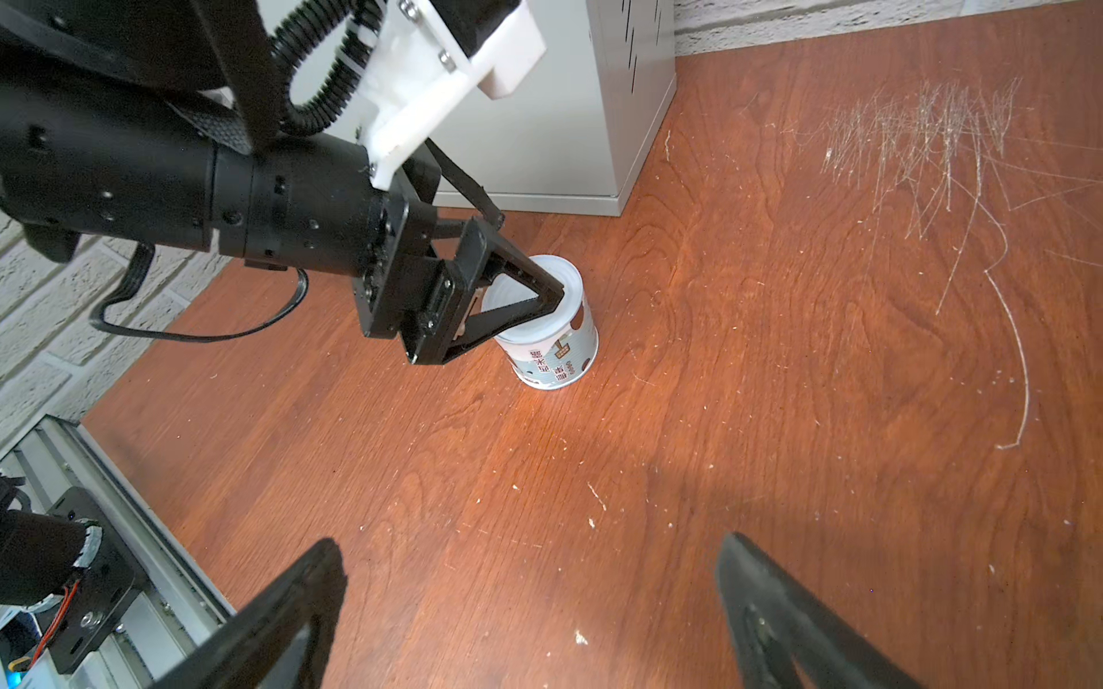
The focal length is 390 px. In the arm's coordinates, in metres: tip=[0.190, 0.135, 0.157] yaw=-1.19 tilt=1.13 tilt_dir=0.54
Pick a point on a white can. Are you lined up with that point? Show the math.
White can: at (549, 345)
Where the gripper would land if lowered straight down: (614, 602)
Error right in the image ≈ -0.018 m
Error up in the image ≈ 0.134 m
Image right, in the arm's axes = (cos(yaw), sin(yaw)) = (cos(-1.19), sin(-1.19)) = (0.372, -0.928)
Image up, in the arm's axes = (-sin(yaw), cos(yaw)) = (0.928, 0.372)
Move = error right × image right + error up × image up = -0.018 × (0.372, -0.928) + 0.134 × (0.928, 0.372) = (0.118, 0.067) m
Target = tip + move = (0.190, 0.135) + (0.118, 0.067) = (0.308, 0.202) m
Distance to move = √(0.118² + 0.067²) = 0.136 m
Lined up (within 0.02 m)? 0.136 ≥ 0.02, so no
